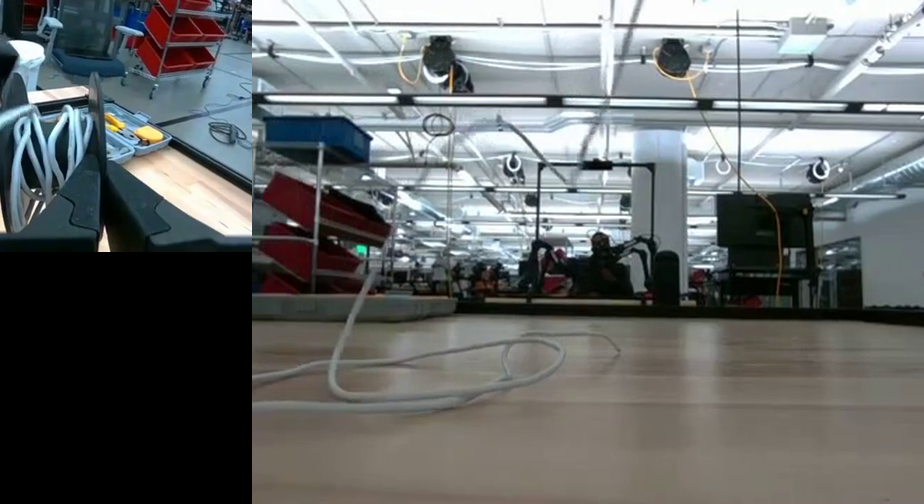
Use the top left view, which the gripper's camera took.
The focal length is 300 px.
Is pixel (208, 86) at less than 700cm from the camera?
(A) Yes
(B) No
(A) Yes
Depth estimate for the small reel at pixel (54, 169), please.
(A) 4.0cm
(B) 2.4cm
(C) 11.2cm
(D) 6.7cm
(C) 11.2cm
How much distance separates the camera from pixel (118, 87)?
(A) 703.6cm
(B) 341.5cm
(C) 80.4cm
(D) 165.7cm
(B) 341.5cm
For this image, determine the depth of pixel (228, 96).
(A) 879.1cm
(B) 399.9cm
(B) 399.9cm
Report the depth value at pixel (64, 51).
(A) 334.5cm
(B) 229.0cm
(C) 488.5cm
(B) 229.0cm
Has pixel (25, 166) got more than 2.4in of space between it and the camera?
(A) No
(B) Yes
(B) Yes
